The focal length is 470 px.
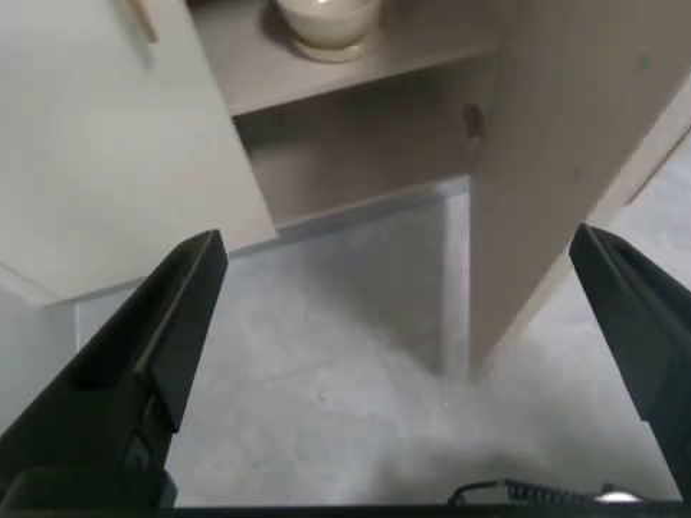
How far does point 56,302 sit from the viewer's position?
86.8 cm

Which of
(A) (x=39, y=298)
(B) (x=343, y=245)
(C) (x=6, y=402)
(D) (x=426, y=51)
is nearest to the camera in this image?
(D) (x=426, y=51)

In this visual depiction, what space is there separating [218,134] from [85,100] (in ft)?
0.493

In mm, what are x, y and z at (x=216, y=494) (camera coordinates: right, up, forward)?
(-213, -388, 771)

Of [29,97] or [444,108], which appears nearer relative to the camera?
[29,97]

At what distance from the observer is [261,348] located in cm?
89.0

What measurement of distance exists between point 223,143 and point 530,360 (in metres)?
0.643

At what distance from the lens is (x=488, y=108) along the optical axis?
750 millimetres

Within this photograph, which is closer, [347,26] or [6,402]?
[347,26]

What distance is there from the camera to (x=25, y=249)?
69.1cm

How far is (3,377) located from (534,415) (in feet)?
2.786

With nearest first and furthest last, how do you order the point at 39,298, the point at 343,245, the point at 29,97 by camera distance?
the point at 29,97 < the point at 39,298 < the point at 343,245

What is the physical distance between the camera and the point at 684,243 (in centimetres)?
90.8

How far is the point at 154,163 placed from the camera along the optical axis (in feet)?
2.025

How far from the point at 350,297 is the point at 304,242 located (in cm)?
15.6

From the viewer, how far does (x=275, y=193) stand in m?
0.854

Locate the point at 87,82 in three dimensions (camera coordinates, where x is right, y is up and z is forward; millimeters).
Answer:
(-266, 182, 489)

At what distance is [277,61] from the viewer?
0.590 meters

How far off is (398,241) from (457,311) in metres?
0.190

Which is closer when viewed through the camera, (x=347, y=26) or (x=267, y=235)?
(x=347, y=26)

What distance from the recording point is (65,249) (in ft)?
2.354

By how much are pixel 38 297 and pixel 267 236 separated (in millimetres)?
394

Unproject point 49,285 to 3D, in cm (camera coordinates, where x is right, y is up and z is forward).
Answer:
(-49.1, -4.4, 78.7)
